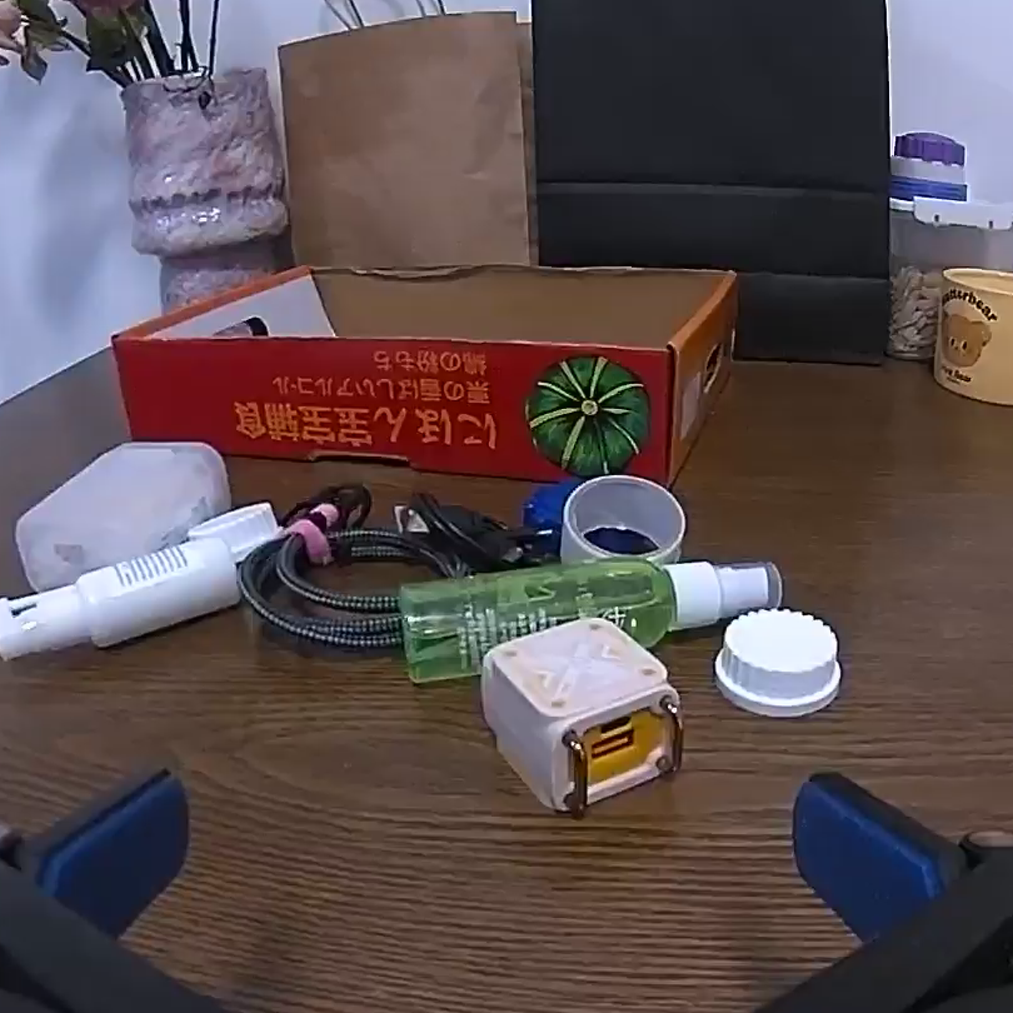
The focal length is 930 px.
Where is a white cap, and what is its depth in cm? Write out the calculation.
Pixel: (778, 659)
Opposite edges: (714, 664), (841, 664)
Span in pixels = 841 - 714 = 127 px
Actual span: about 4.0 cm
Distance from the camera = focal length * actual span / span in pixels = 930 * 4.0 / 127 = 29.3 cm
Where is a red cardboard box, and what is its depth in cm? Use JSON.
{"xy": [392, 409], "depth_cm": 46.4}
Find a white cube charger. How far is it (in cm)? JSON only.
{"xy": [579, 699], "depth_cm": 23.8}
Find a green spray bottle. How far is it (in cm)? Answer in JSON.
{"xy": [557, 613], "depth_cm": 29.3}
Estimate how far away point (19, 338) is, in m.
0.90
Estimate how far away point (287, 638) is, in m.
0.34
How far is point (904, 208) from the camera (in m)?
0.58
